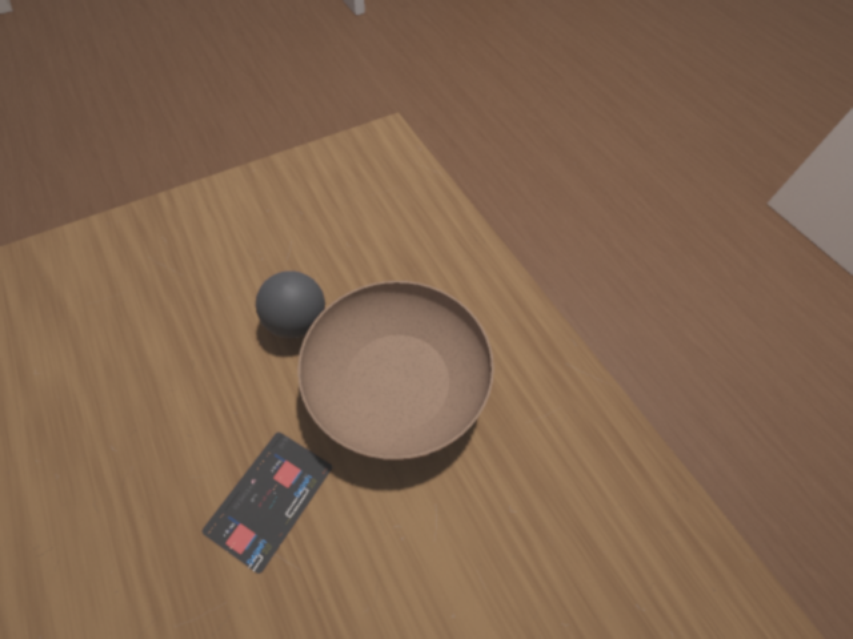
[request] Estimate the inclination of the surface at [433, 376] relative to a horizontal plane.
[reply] 0°.
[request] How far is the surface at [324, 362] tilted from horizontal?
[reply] 44°.
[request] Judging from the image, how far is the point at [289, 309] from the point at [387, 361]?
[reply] 9 cm.
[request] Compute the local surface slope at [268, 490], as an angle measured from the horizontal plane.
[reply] 0°.
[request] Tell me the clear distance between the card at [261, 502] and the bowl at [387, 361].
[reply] 3 cm.
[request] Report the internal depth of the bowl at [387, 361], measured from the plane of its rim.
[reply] 4 cm.
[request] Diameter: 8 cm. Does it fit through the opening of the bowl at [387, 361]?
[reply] Yes.
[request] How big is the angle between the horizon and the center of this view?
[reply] 60°.
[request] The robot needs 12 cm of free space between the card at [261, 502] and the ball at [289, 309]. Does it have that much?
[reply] No.
